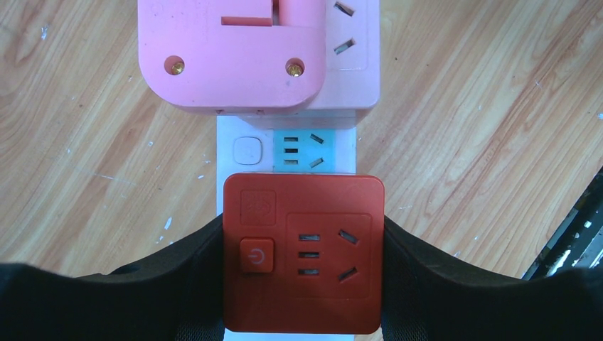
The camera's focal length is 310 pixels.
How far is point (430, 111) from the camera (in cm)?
19.7
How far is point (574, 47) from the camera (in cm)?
19.3
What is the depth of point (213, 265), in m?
0.100
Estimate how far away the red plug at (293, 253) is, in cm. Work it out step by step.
Real size: about 5.7 cm
Edges: (225, 252), (382, 255)
Size in the image = sqrt((382 - 225)^2 + (255 - 252)^2) = 157 px
Distance from the camera = focal length * real size / size in the image = 310 * 5.7 / 157 = 11.3 cm
